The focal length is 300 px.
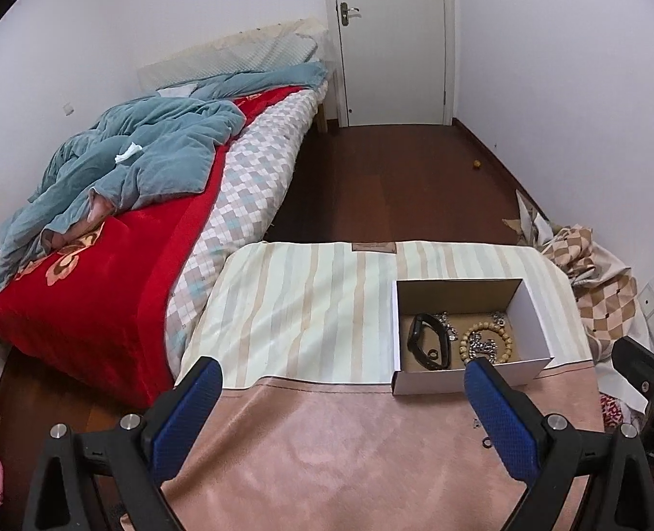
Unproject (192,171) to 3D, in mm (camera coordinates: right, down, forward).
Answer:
(-316, -220, 620)

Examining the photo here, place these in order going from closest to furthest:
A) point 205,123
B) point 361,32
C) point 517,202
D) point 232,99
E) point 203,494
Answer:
1. point 203,494
2. point 205,123
3. point 517,202
4. point 232,99
5. point 361,32

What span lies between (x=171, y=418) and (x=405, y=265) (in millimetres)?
414

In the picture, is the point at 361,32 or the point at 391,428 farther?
the point at 361,32

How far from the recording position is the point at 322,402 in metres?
0.316

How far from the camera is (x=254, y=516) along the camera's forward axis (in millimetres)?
222

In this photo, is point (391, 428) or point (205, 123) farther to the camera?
point (205, 123)

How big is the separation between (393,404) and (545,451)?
275 millimetres

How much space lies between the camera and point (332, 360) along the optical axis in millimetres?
351

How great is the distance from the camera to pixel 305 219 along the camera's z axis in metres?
1.335

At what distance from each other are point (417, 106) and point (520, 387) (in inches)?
90.31

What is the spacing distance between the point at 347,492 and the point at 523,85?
1.630m

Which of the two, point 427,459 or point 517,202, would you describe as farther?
point 517,202

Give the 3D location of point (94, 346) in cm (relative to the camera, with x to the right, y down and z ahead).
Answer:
(-44.5, 14.9, 41.9)

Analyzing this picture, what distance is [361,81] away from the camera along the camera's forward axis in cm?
192.1

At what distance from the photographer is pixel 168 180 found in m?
0.602

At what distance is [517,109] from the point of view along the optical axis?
3.664 ft

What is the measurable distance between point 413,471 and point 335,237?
1.041 m

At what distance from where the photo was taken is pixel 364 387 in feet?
1.062

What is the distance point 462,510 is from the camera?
20.0cm

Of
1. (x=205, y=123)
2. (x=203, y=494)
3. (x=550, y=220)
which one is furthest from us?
(x=550, y=220)

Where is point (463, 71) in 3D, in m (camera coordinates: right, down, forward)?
(0.967, -1.419, 1.645)

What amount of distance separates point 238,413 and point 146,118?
40.40 inches
